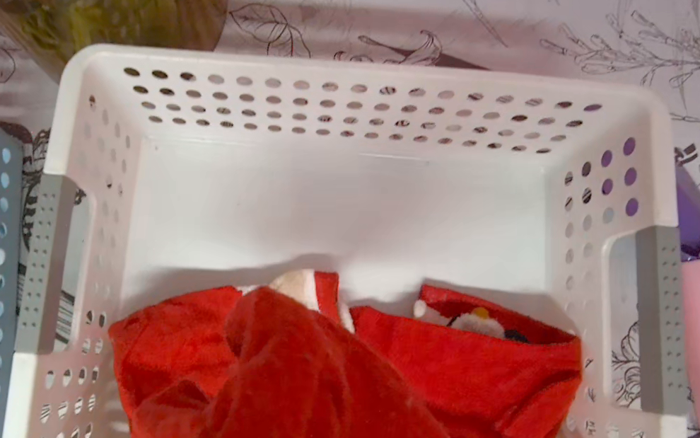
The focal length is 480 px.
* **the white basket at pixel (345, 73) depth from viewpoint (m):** 0.246
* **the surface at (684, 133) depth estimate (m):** 0.356
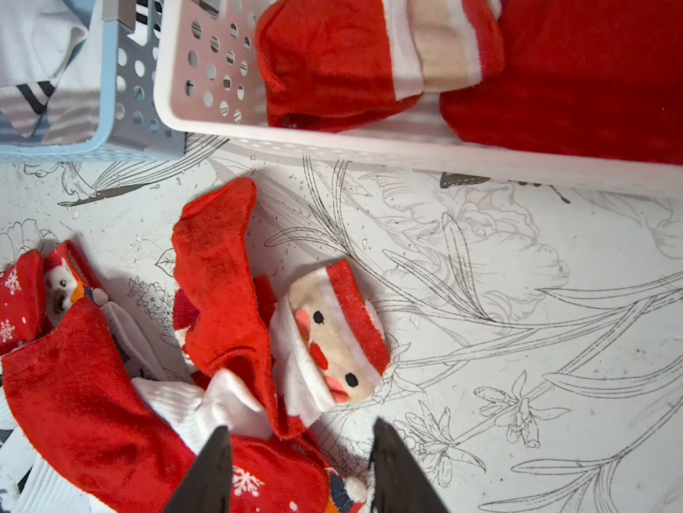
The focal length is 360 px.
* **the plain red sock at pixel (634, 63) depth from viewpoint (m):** 0.181
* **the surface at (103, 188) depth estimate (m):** 0.284
